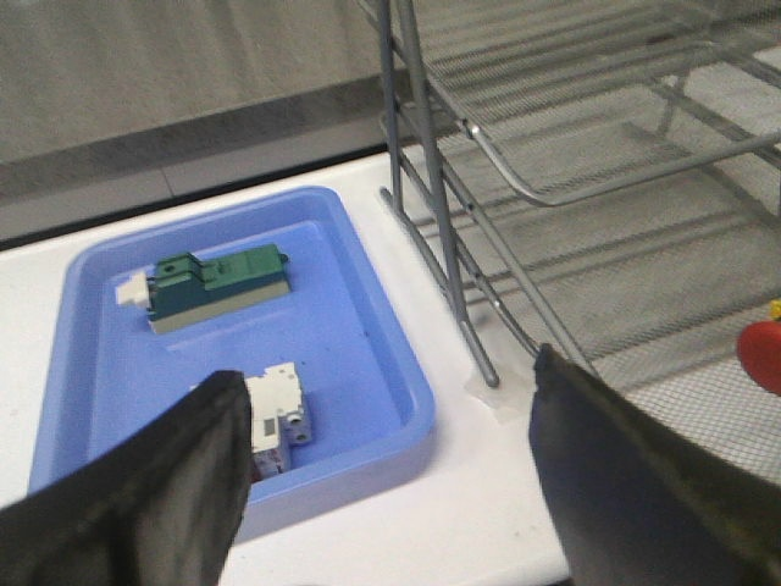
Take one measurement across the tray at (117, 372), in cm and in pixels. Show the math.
True size ≈ 26.6 cm
Opposite edges: (40, 424), (399, 328)
Size in pixels = √((399 - 40)² + (424 - 328)²) = 372 px
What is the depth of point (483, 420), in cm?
41.8
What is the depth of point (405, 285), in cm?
53.8
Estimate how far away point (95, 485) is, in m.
0.071
